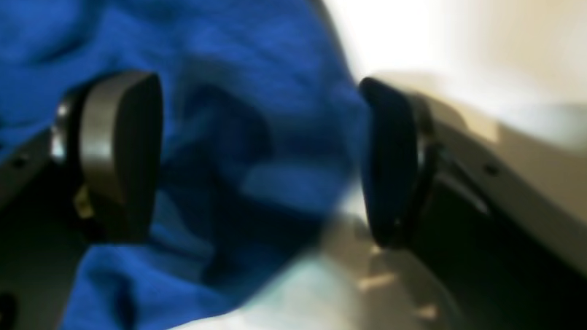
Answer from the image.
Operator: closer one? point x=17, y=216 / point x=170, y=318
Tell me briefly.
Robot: Going with point x=17, y=216.
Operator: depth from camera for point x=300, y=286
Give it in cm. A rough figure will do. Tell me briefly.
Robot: Point x=300, y=286 sits about 13 centimeters away.
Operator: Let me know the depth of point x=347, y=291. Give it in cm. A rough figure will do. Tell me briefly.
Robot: The depth is 13 centimeters.
